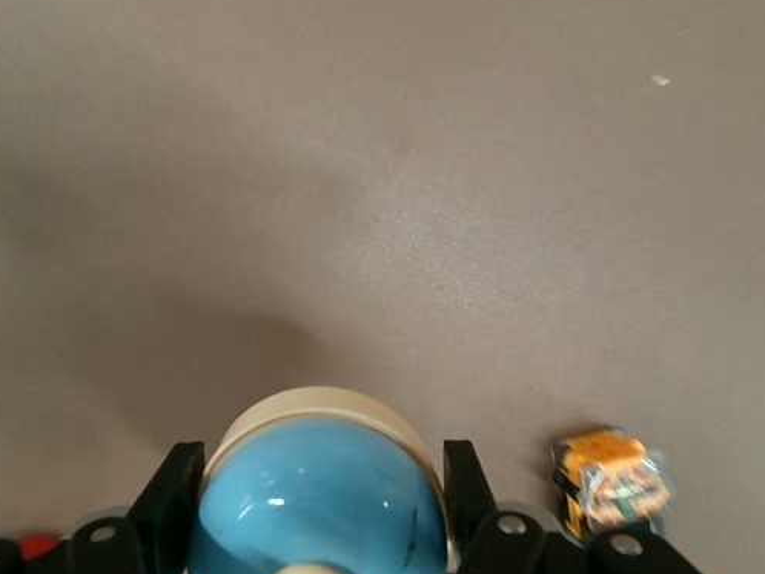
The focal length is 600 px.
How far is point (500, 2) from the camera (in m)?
0.220
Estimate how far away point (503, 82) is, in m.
0.223
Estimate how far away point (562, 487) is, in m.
0.228
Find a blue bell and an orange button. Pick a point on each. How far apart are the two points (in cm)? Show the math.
Blue bell: at (320, 502), depth: about 11.6 cm
Orange button: at (609, 481), depth: about 21.7 cm
Difference in the image plane: about 10.5 cm
Depth difference = 21.7 - 11.6 = 10.1 cm
Straight-line distance = sqrt(difference in the image plane^2 + depth difference^2) = sqrt(10.5^2 + 10.1^2) = 14.6 cm
